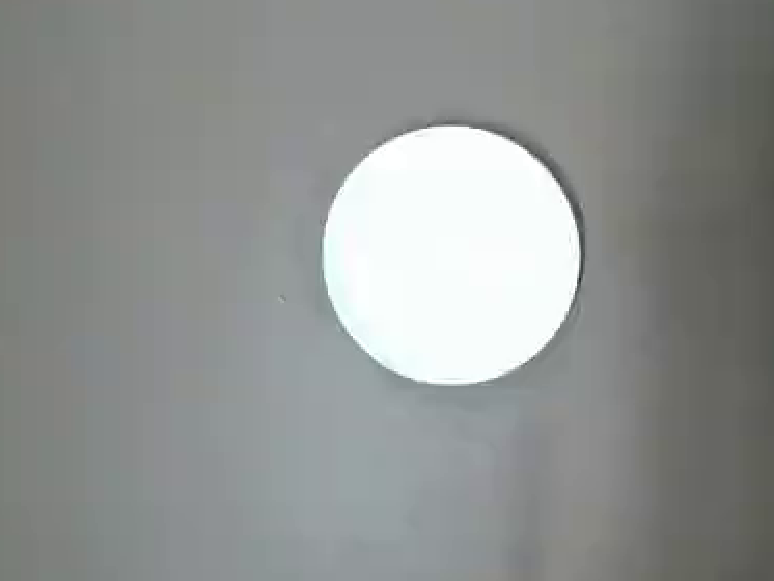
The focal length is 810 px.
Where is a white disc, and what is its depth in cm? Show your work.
Position in the image: (453, 237)
Endpoints: (452, 127), (452, 384)
Size in the image = 384 - 127 = 257 px
True size ≈ 18.6 cm
Depth = focal length * true size / size in the image = 810 * 18.6 / 257 = 58.6 cm
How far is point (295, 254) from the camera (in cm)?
60.0
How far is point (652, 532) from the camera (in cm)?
62.2
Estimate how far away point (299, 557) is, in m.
0.634
